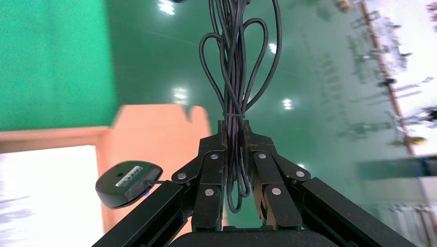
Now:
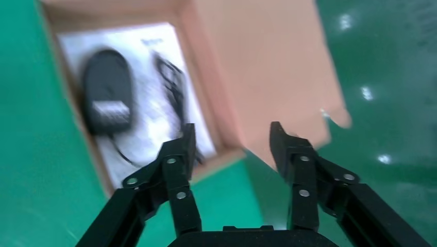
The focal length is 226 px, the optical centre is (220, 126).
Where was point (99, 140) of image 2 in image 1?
out of view
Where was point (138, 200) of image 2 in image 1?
on the gripper
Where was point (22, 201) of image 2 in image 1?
out of view
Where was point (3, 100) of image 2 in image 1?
out of view
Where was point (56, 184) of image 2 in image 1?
out of view
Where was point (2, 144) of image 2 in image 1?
out of view
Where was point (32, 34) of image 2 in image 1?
out of view
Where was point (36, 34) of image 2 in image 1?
out of view
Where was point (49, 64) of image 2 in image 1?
out of view
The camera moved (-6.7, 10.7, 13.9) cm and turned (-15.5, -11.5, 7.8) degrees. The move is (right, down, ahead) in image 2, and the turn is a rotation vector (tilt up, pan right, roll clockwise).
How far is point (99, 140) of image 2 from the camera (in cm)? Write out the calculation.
Match in image 1: out of view, so can't triangulate
Depth ≈ 29.1 cm
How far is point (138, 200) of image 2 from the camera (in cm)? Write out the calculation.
Match in image 1: it moves with the camera, so can't triangulate
Depth ≈ 9.6 cm
